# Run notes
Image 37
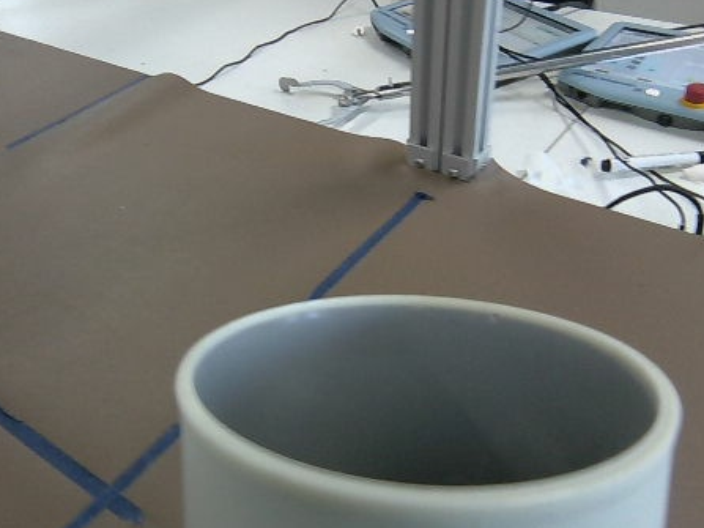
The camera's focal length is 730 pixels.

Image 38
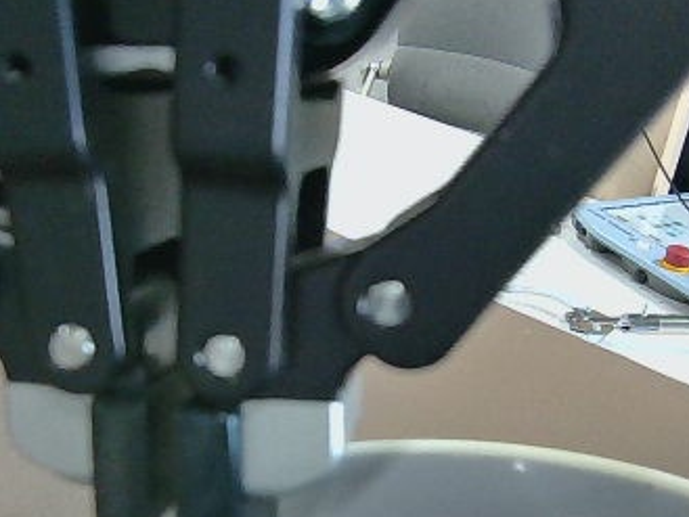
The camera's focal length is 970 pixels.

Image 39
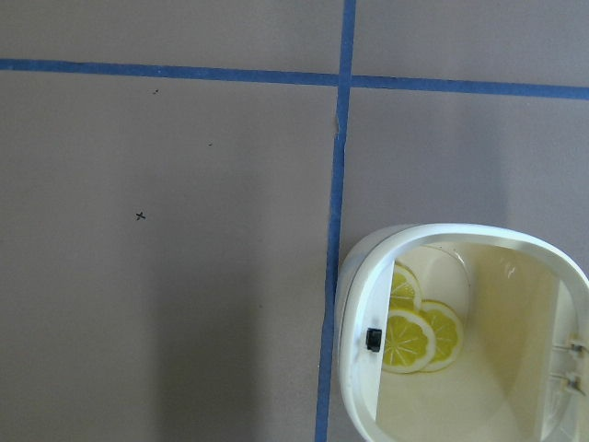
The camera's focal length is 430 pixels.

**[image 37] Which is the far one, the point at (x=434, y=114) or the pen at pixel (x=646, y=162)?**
the pen at pixel (x=646, y=162)

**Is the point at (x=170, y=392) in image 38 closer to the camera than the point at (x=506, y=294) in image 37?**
yes

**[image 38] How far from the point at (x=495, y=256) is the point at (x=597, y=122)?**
2 cm

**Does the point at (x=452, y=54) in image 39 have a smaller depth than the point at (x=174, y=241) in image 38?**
no

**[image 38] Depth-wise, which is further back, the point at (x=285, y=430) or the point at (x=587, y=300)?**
the point at (x=587, y=300)

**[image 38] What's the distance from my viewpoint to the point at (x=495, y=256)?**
11 cm

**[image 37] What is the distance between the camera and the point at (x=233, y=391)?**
13 cm

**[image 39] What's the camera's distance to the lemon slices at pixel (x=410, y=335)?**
35 cm

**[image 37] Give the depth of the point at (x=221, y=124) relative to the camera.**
73 cm

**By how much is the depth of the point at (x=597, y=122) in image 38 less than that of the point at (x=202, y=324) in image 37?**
40 cm

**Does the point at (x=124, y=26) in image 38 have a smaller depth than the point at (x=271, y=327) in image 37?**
yes

